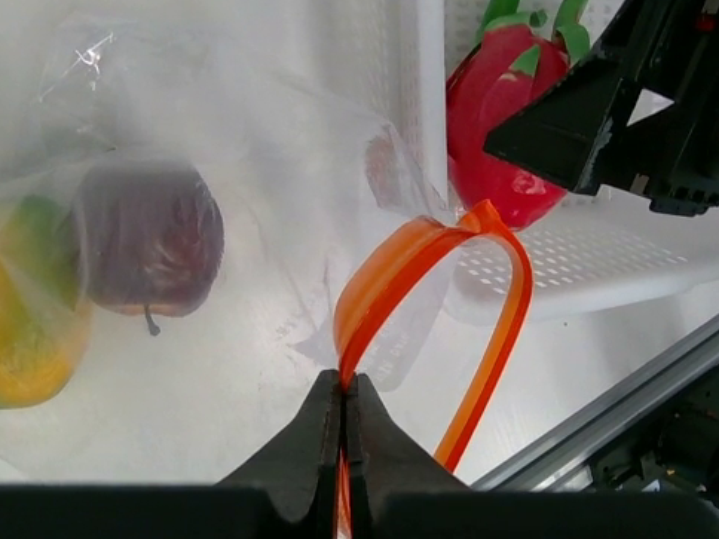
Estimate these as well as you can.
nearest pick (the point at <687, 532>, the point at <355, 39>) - the point at <687, 532>
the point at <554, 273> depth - 38.0 cm
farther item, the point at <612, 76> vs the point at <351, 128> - the point at <351, 128>
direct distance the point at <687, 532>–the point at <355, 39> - 38.2 cm
